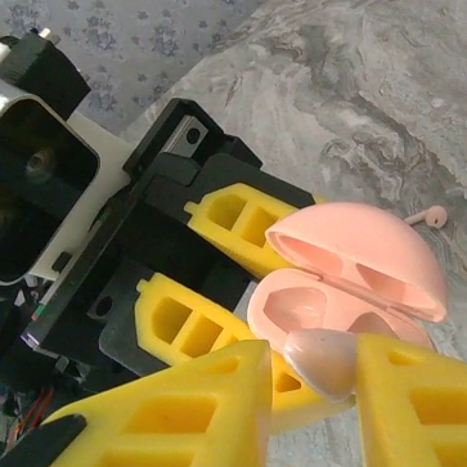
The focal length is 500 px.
From the camera's view, which side of the earbud located at 436,215 should I push, right or left, to slide it away from the lid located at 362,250?
left

Suppose a fan blew on the lid from the side that faces away from the centre of the picture. Which way would it get pushed, left or right?
left

Looking through the wrist camera, on which side of the gripper would you find the earbud located at 436,215: left or right?
right

Suppose someone insists the lid is not farther from the camera than the earbud located at 436,215. Are they right or wrong?
right

